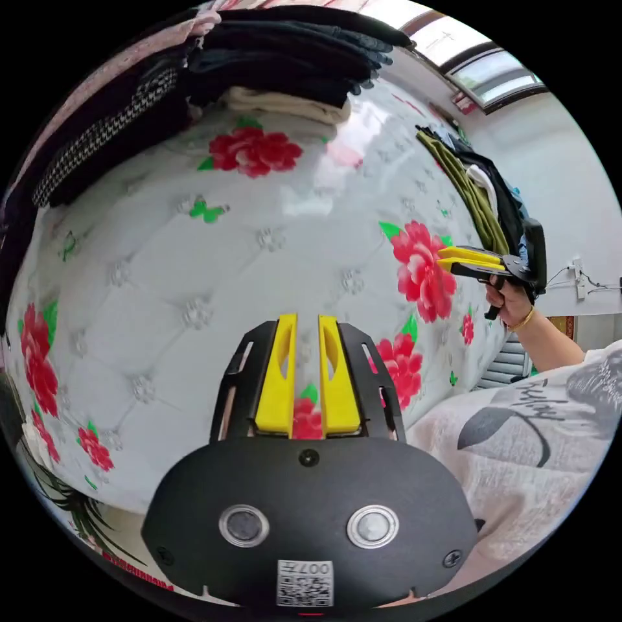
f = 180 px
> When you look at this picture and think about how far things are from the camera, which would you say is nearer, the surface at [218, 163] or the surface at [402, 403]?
the surface at [218, 163]
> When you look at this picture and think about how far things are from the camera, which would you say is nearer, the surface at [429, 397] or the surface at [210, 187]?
the surface at [210, 187]
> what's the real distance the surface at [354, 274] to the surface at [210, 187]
roughly 0.224 m
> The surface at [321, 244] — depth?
roughly 0.223 m
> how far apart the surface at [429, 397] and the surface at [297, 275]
roughly 0.310 m
